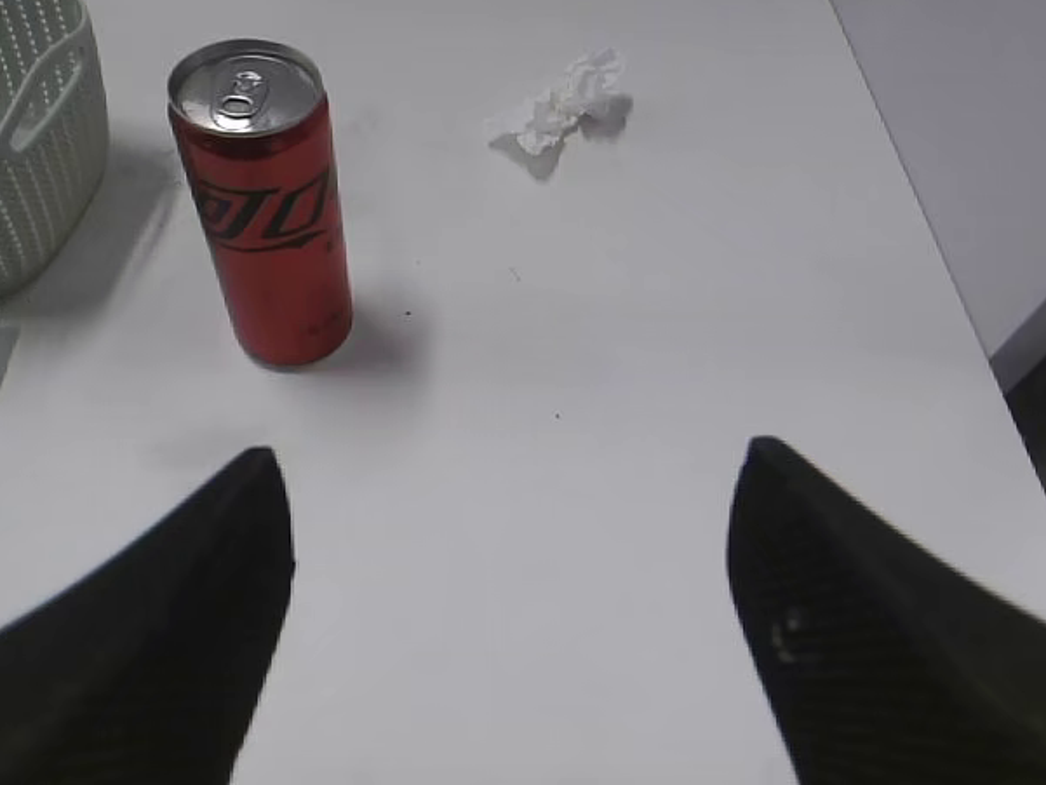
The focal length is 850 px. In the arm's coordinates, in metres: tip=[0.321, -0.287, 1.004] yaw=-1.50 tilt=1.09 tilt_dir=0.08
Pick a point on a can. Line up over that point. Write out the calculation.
Can: pixel (249, 101)
Going straight down, the gripper lands: below the picture
Gap right in the picture ≈ -0.090 m
Gap up in the picture ≈ 0.194 m
Picture right, in the arm's axes = (cos(yaw), sin(yaw)) = (cos(-1.50), sin(-1.50)) = (0.071, -0.997)
Picture up, in the arm's axes = (-sin(yaw), cos(yaw)) = (0.997, 0.071)
Move = gap right × picture right + gap up × picture up = -0.090 × (0.071, -0.997) + 0.194 × (0.997, 0.071) = (0.187, 0.104) m
Target = tip + move = (0.321, -0.287) + (0.187, 0.104) = (0.508, -0.183) m
Length of the move = √(0.187² + 0.104²) = 0.214 m
Lined up to begin with (within 0.02 m)? 0.214 ≥ 0.02, so no
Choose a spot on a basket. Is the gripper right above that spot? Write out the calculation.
Basket: pixel (37, 115)
Going straight down, the gripper lands: below the picture
Gap right in the picture ≈ -0.213 m
Gap up in the picture ≈ 0.268 m
Picture right, in the arm's axes = (cos(yaw), sin(yaw)) = (cos(-1.50), sin(-1.50)) = (0.071, -0.997)
Picture up, in the arm's axes = (-sin(yaw), cos(yaw)) = (0.997, 0.071)
Move = gap right × picture right + gap up × picture up = -0.213 × (0.071, -0.997) + 0.268 × (0.997, 0.071) = (0.252, 0.231) m
Target = tip + move = (0.321, -0.287) + (0.252, 0.231) = (0.573, -0.056) m
Length of the move = √(0.252² + 0.231²) = 0.342 m
Lined up (within 0.02 m)? 0.342 ≥ 0.02, so no
